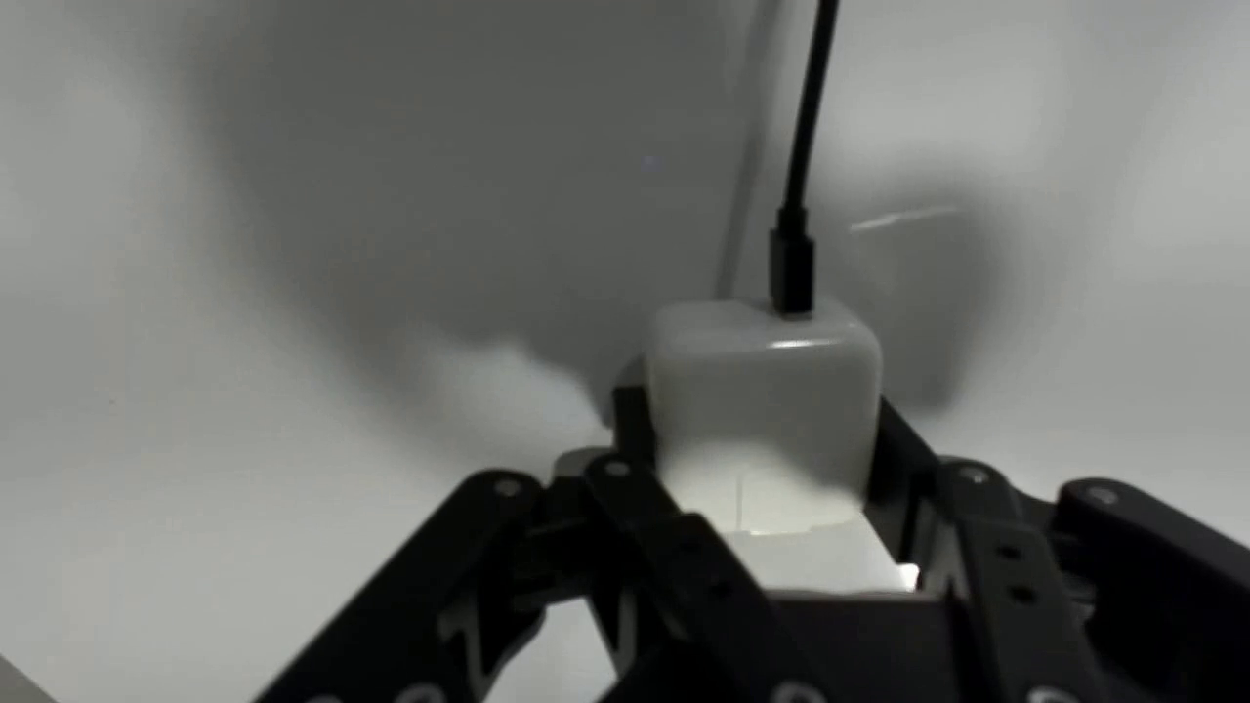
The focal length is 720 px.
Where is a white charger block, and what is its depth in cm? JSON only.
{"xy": [762, 379], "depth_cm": 14.2}
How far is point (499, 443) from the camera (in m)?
0.189
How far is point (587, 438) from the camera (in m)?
0.184
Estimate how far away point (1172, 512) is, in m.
0.114
